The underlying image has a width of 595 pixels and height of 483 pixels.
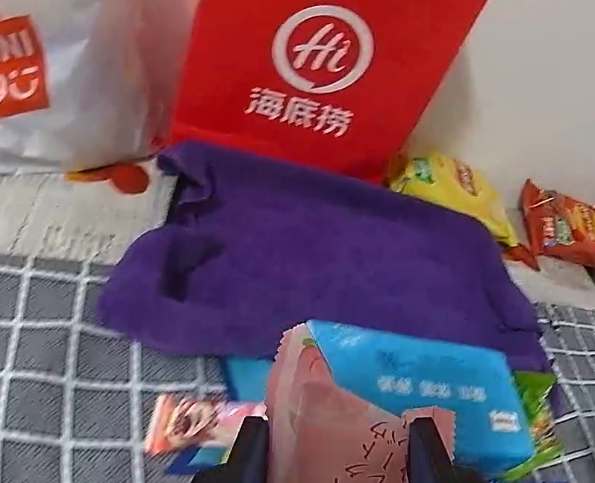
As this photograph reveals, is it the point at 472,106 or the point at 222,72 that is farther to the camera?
the point at 472,106

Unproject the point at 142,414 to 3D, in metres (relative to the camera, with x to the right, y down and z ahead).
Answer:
(-0.094, 0.099, 0.248)

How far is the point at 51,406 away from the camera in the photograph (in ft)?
0.750

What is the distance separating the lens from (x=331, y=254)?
0.409 metres

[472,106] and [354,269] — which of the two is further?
[472,106]

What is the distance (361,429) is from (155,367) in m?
0.193

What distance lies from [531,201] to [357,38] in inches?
15.25

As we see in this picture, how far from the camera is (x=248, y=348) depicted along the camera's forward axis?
0.289 metres

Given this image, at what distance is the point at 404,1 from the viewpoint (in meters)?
0.343

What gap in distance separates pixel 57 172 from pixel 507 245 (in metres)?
0.523

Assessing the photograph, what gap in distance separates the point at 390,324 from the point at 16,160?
36.4 cm

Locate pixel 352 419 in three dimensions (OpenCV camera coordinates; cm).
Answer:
(1.5, 4.8, 11.7)

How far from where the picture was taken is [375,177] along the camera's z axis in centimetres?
46.4

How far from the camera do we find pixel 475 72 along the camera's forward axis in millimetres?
506

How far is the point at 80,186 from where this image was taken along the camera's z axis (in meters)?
0.379

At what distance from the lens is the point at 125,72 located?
35.9 centimetres

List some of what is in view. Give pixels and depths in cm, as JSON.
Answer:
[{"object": "white MINISO plastic bag", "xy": [3, 12], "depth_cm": 25.8}, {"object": "red paper bag", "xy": [331, 42], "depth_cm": 36.9}, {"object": "blue packet", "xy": [421, 393], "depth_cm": 25.1}, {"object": "purple towel", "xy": [316, 251], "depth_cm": 40.7}, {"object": "pink snack packet", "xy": [339, 437], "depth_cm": 11.4}]

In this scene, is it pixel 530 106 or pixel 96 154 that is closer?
pixel 96 154
